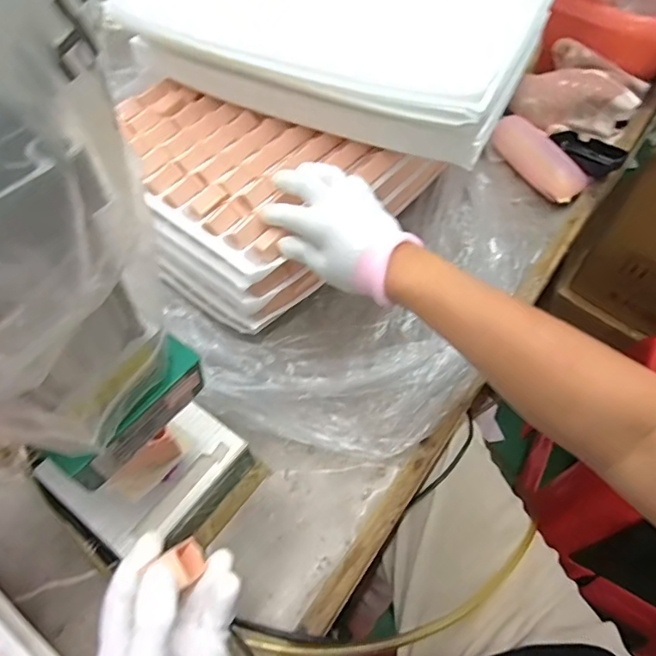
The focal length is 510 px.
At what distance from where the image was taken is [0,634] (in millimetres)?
333

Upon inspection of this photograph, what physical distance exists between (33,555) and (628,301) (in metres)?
0.967

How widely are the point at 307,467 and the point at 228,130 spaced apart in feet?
1.187

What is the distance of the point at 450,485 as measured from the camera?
550 mm

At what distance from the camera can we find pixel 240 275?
0.463 m

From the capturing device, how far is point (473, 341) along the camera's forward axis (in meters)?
0.392

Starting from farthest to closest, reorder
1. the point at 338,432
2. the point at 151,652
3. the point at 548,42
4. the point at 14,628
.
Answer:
the point at 548,42 > the point at 338,432 > the point at 14,628 > the point at 151,652

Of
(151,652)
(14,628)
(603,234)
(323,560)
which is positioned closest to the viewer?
(151,652)

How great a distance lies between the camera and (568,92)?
70.0cm

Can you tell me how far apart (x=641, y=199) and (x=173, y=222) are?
0.706 metres

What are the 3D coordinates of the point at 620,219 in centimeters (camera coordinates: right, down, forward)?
(47.9, -17.7, 83.7)

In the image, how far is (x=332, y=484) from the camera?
46.2cm

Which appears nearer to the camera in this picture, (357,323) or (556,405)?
(556,405)

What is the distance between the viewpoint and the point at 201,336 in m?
0.492

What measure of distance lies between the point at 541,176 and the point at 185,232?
1.546 ft

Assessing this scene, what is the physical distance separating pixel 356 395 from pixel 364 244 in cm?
16.7

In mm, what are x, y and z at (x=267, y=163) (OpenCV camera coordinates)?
(-62, -169, 523)

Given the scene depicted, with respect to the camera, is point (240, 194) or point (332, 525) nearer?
point (332, 525)

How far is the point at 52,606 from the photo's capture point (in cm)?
39.5

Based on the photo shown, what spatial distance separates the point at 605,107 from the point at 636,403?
0.522 metres

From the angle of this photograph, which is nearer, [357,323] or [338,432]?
[338,432]

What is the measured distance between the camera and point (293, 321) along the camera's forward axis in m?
0.557

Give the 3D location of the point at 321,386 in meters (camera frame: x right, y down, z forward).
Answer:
(-0.006, 0.057, 0.502)
